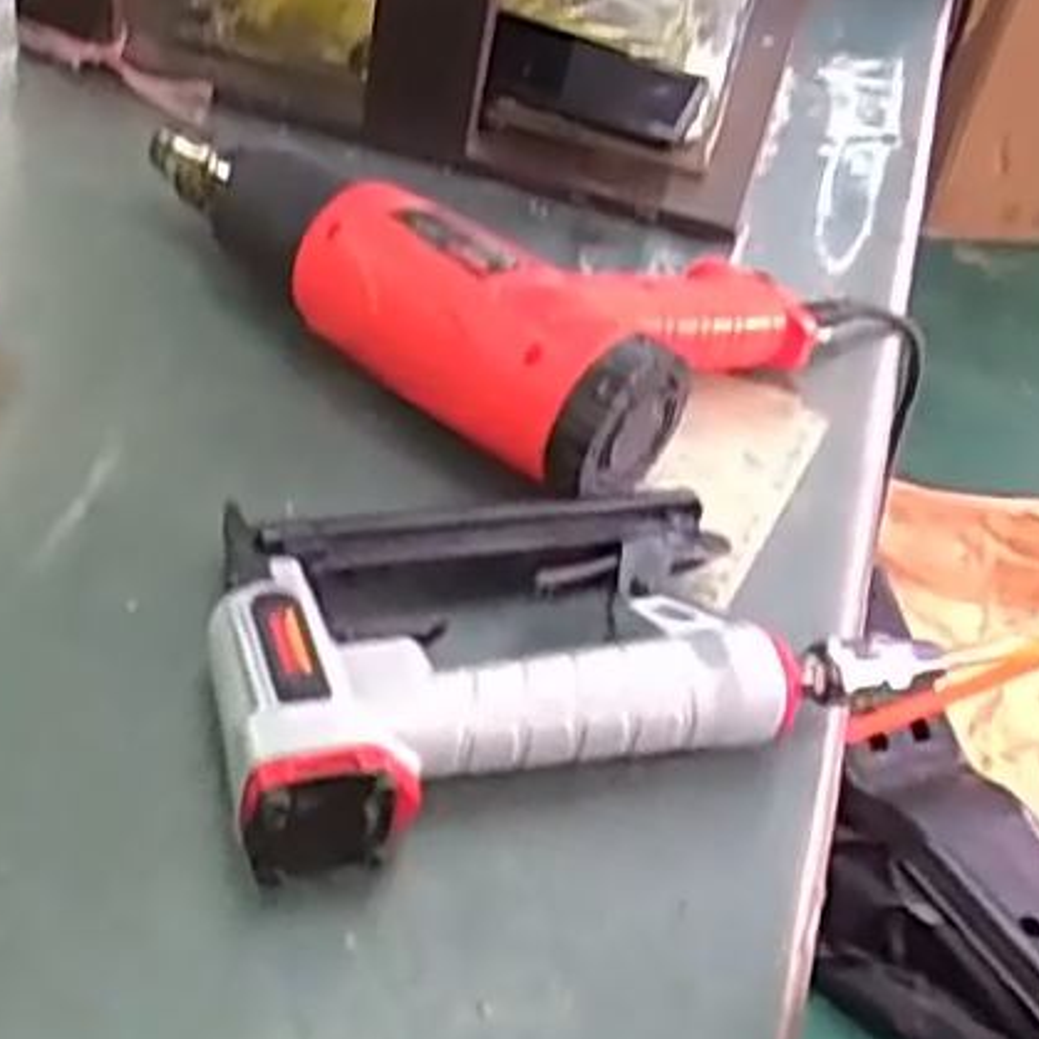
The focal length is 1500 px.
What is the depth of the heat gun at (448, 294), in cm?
66.6
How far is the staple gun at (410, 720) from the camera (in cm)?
50.5
